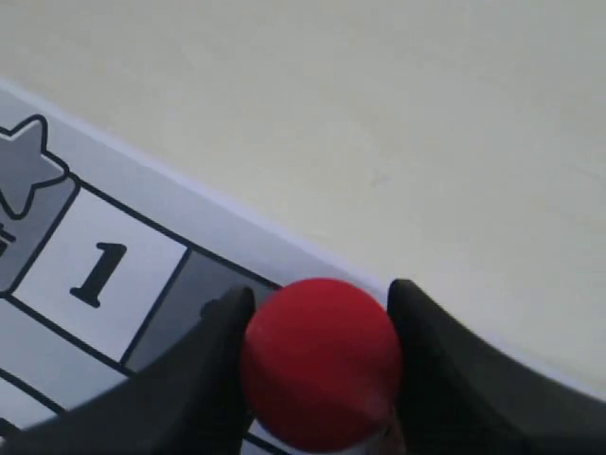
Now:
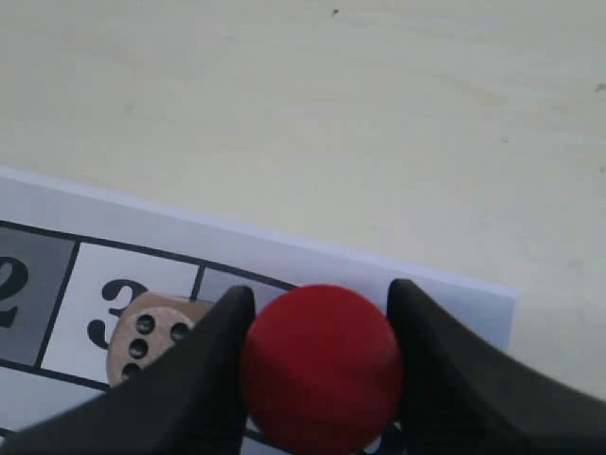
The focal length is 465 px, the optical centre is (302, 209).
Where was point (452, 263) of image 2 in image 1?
out of view
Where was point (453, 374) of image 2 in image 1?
on the gripper
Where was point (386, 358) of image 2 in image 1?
on the gripper
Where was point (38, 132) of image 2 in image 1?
[281, 177]
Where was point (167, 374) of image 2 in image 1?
on the gripper
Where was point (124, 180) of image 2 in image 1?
[364, 253]
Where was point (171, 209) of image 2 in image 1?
hidden
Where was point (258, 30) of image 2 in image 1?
[528, 132]
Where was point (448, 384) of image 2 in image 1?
on the gripper
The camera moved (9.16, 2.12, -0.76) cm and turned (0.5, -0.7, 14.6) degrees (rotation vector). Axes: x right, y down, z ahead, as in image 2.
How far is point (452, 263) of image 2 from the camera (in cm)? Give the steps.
In image 1: out of view, so can't triangulate
Depth by eye ≈ 15.2 cm
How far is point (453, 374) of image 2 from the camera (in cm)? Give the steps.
In image 1: it moves with the camera, so can't triangulate
Depth by eye ≈ 7.2 cm
